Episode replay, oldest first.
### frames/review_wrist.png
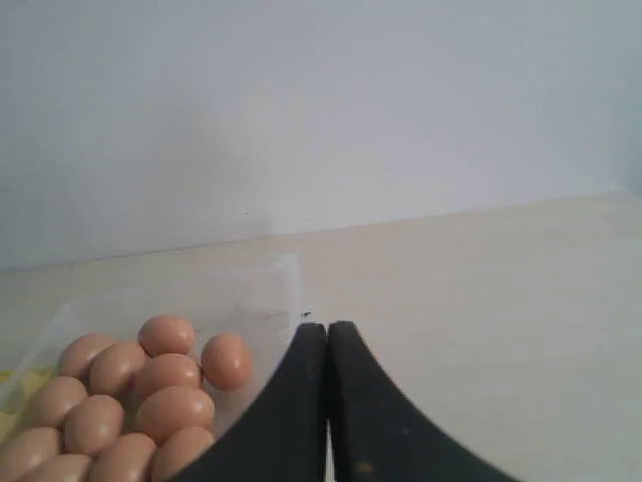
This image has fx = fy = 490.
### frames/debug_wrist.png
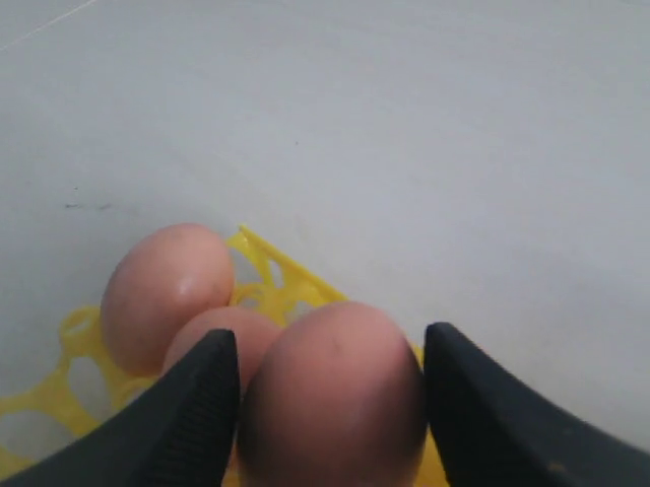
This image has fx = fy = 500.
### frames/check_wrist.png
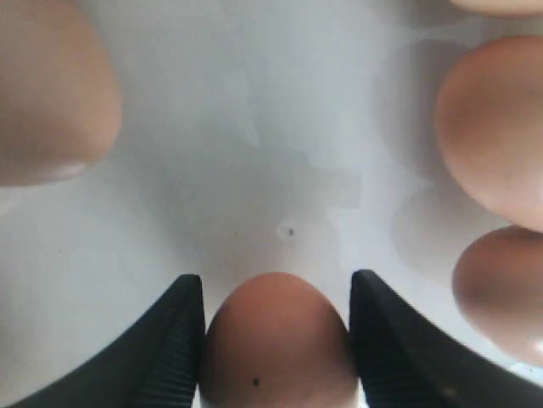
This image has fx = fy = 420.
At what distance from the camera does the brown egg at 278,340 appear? 9.5 cm
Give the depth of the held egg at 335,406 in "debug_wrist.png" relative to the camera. 9.6 cm
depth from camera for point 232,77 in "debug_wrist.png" 40.1 cm
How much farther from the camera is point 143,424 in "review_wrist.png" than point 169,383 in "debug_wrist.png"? 27.4 cm
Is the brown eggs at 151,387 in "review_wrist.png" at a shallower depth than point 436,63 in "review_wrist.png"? yes
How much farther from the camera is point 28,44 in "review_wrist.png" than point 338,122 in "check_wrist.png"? 46.7 cm
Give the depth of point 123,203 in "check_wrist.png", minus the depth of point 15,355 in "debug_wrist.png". -13.2 cm
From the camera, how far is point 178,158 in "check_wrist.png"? 11.9 cm
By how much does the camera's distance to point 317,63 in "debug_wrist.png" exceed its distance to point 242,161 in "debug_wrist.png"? 6.3 cm
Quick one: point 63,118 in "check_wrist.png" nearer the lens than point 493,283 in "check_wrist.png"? yes
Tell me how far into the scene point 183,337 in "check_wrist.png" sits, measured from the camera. 9.6 cm
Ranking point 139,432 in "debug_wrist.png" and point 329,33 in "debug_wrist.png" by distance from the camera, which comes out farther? point 329,33 in "debug_wrist.png"
